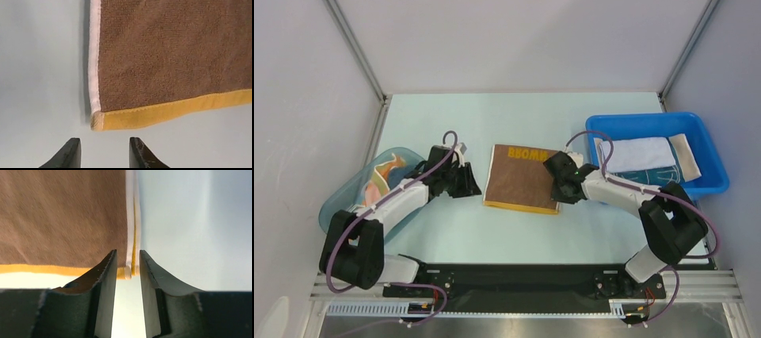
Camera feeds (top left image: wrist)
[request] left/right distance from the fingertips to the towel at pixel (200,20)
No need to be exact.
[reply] 7 centimetres to the right
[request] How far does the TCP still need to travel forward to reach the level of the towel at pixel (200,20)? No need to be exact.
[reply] 11 centimetres
